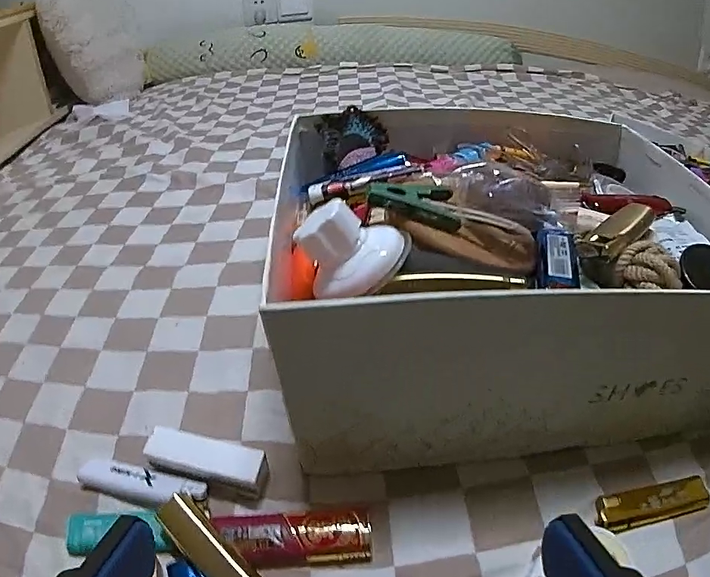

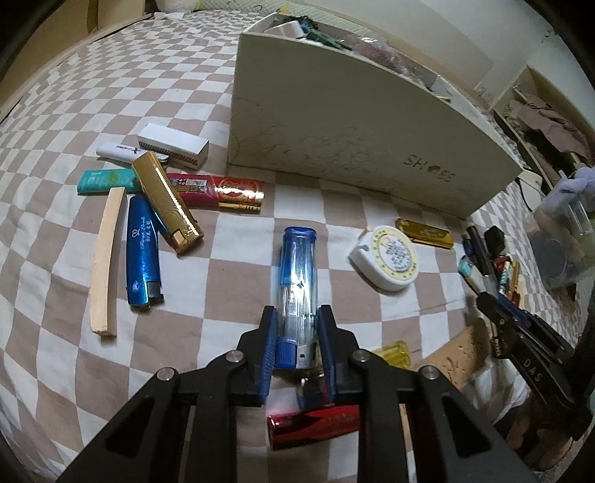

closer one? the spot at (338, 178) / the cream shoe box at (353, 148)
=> cream shoe box at (353, 148)
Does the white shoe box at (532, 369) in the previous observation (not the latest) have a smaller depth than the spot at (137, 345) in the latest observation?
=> No.
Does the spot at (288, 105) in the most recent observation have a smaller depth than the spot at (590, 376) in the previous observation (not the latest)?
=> Yes.
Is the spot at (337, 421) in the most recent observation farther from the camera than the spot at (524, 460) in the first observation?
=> No.
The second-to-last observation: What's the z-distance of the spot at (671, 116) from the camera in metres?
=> 0.824
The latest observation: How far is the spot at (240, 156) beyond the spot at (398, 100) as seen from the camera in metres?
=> 0.054
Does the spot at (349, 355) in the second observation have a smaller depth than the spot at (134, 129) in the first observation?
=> Yes.
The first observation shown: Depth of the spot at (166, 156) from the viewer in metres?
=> 0.587
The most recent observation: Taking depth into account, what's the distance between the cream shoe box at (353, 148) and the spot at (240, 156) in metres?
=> 0.092
